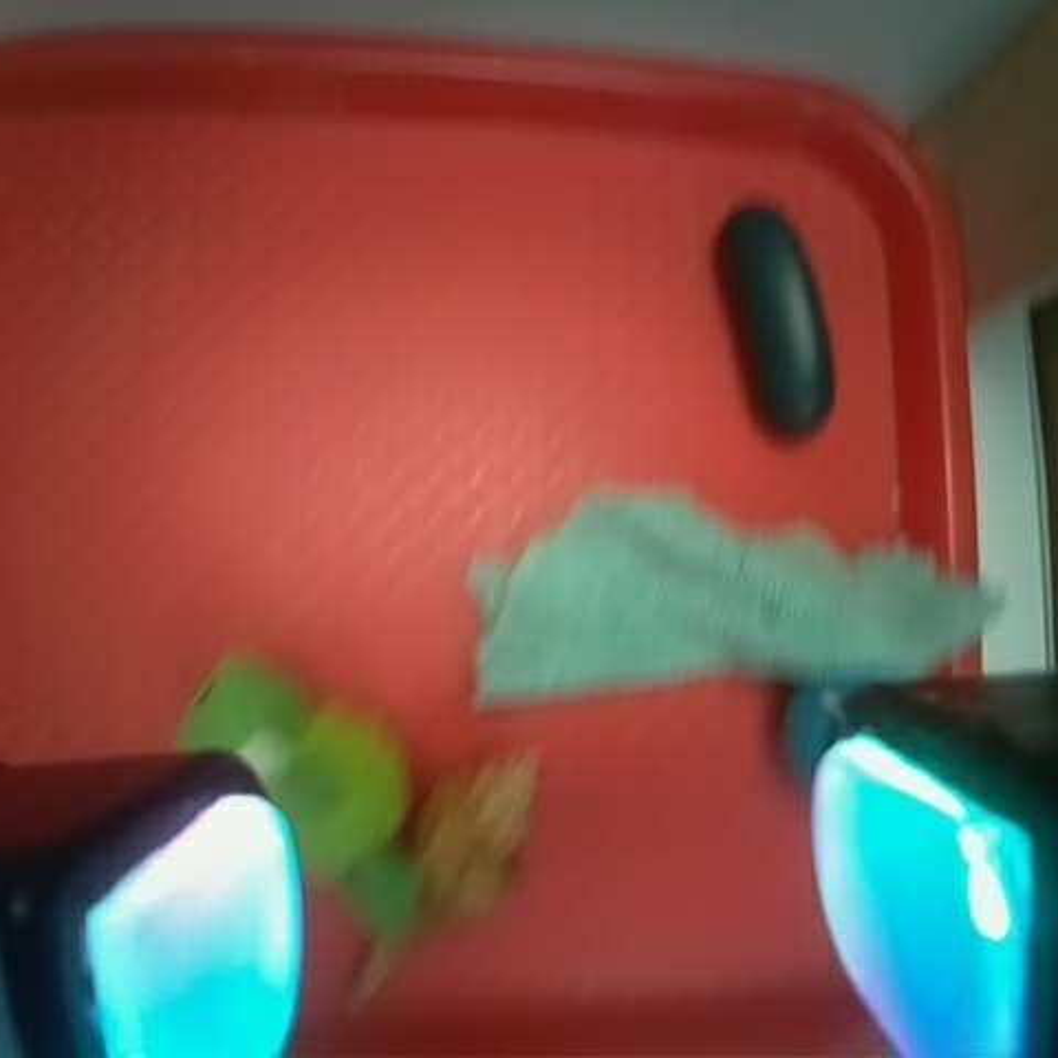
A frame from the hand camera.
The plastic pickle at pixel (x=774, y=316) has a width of 0.027 m.
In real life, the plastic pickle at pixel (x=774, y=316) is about 0.072 m long.
